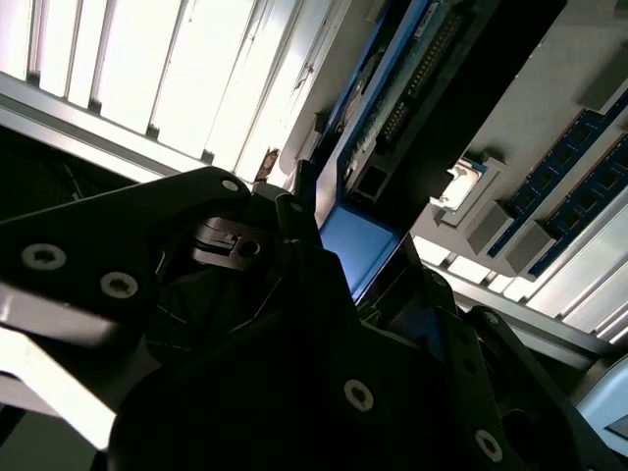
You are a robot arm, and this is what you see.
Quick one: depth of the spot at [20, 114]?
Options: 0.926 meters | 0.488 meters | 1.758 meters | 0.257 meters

0.257 meters

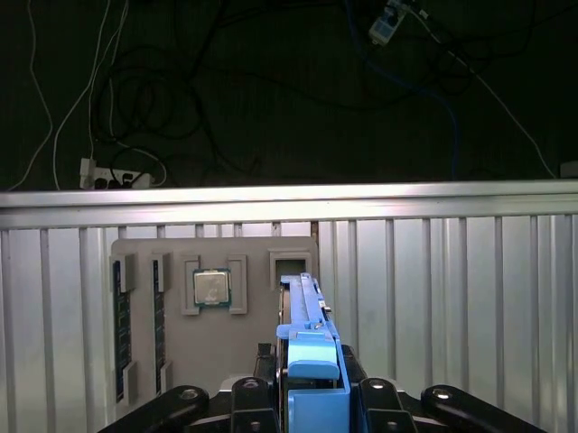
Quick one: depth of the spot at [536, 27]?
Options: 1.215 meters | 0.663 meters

1.215 meters

